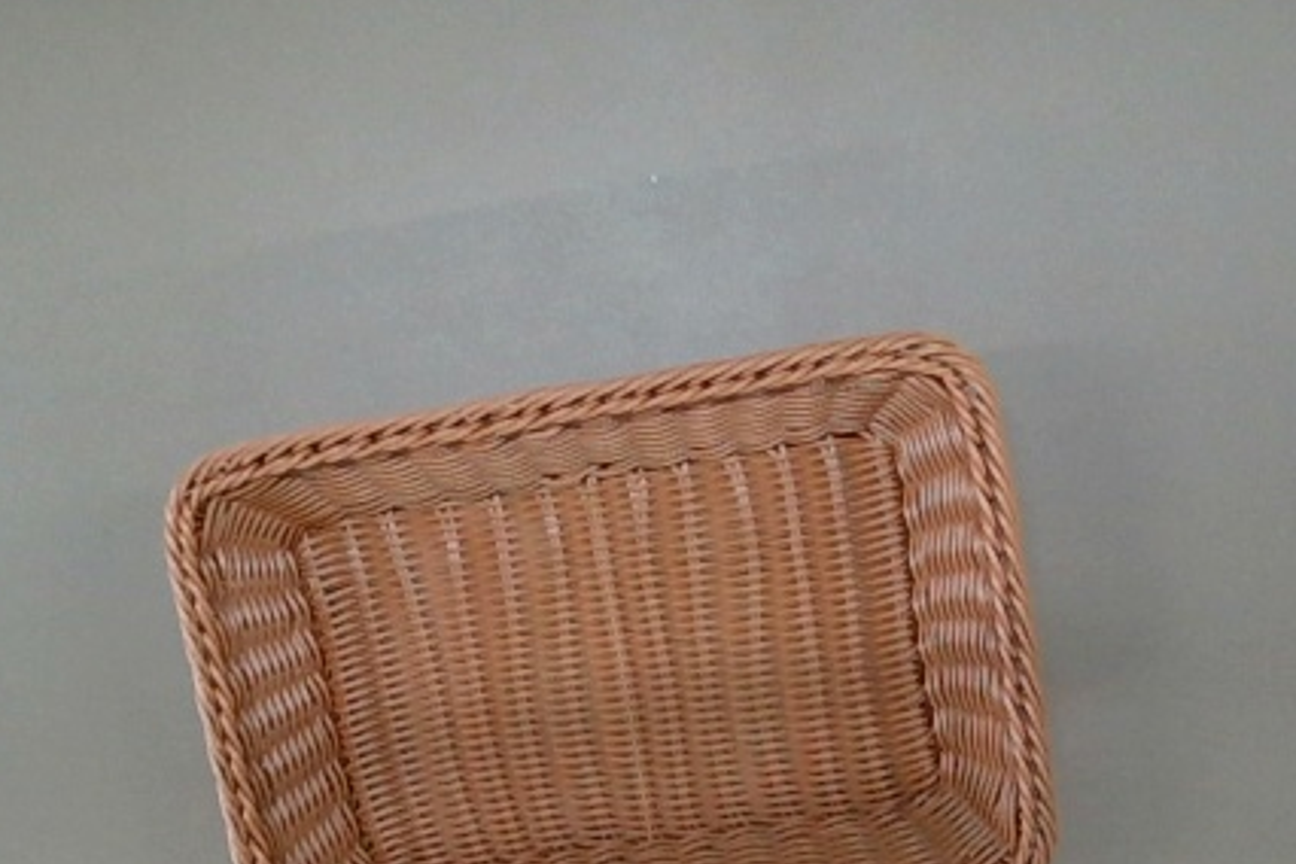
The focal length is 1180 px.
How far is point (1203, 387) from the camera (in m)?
0.522
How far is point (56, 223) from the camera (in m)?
0.526
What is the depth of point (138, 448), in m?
0.539
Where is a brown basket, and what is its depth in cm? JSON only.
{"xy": [628, 670], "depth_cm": 54.2}
